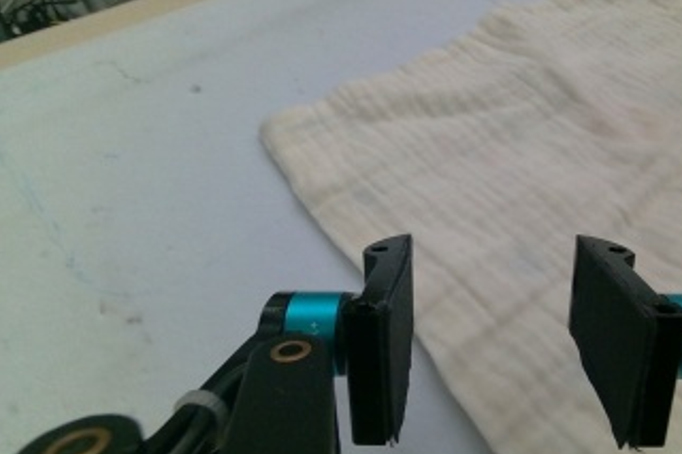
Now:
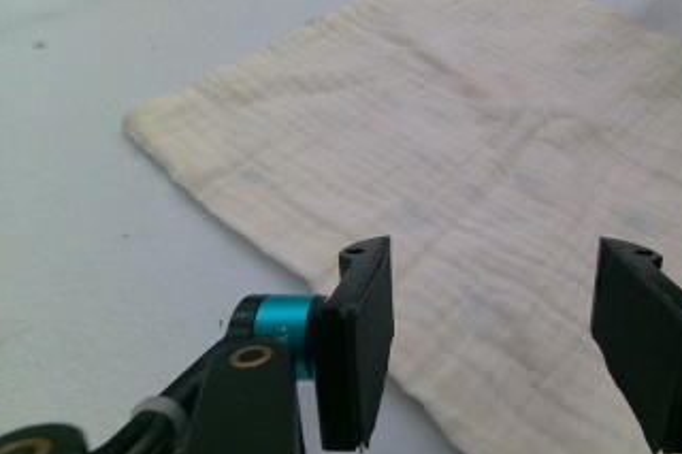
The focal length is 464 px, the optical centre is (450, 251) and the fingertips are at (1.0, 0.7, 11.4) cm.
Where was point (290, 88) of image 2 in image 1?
[414, 109]
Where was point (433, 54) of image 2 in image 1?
[564, 76]
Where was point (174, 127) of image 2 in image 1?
[301, 138]
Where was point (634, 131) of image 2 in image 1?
out of view
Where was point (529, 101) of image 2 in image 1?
[663, 143]
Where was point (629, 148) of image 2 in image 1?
out of view
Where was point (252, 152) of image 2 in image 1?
[368, 172]
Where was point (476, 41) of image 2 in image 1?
[605, 68]
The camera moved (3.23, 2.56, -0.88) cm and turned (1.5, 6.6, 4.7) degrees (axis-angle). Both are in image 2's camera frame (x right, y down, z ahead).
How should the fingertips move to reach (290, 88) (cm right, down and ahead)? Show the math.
Same point in image 1: (414, 109)
Lens distortion: small
Without the rotation = (414, 109) rotated by (-1.5, -6.6, -4.7) degrees = (349, 126)
Disparity in x = 349 - 290 = 59 px
Pixels from centre = 349 - 450 = -101 px
Depth = (focal length × move right - pixels from centre × move ahead) / disparity = (464 × 3.23 - (-101) × (-0.88)) / 59 = (1498.72 - 88.88) / 59 = 1409.84 / 59 = 23.9 cm
Right of the camera = (x - centre x) × depth / focal length = (290 - 450) × 23.9 / 464 = -8.2 cm
Down from the camera = (y - centre y) × depth / focal length = (88 - 251) × 23.9 / 464 = -8.4 cm
Offset = (right, down, depth) - fingertips = (-8.2, -8.4, 23.9) - (1.0, 0.7, 11.4) = (-9.2, -9.1, 12.5) cm
Between the fingers? no
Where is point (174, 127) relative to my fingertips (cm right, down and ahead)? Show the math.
Same point in image 1: (301, 138)
Lens distortion: small
Without the rotation = (301, 138) rotated by (-1.5, -6.6, -4.7) degrees = (232, 161)
Disparity in x = 232 - 174 = 58 px
Pixels from centre = 232 - 450 = -218 px
Depth = (focal length × move right - pixels from centre × move ahead) / disparity = (464 × 3.23 - (-218) × (-0.88)) / 58 = (1498.72 - 191.84) / 58 = 1306.88 / 58 = 22.5 cm
Right of the camera ≈ -13.5 cm
Down from the camera ≈ -6.1 cm
Offset = (right, down, depth) - fingertips = (-13.5, -6.1, 22.5) - (1.0, 0.7, 11.4) = (-14.5, -6.8, 11.1) cm
Between the fingers? no
